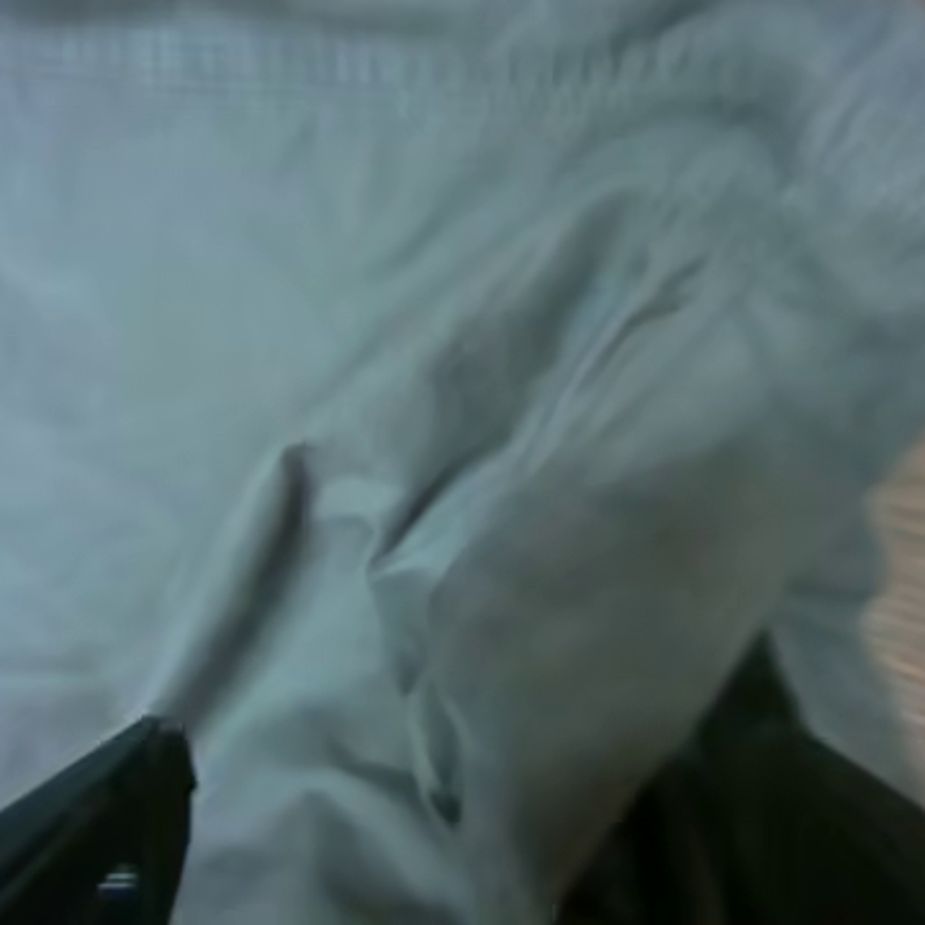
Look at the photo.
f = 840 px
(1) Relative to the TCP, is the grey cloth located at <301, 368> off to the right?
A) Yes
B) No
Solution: B
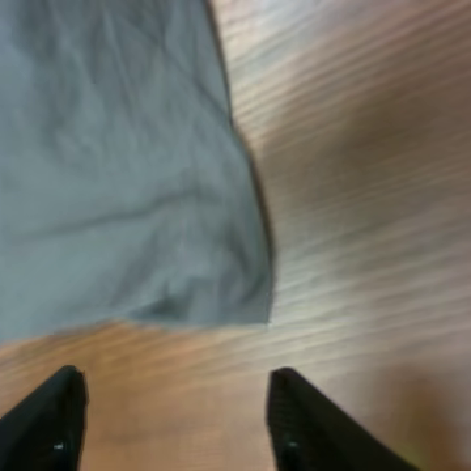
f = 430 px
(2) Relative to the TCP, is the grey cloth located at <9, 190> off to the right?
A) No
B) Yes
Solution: A
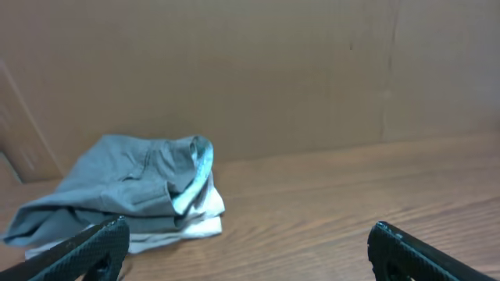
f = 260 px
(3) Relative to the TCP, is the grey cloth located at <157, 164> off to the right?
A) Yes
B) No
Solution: B
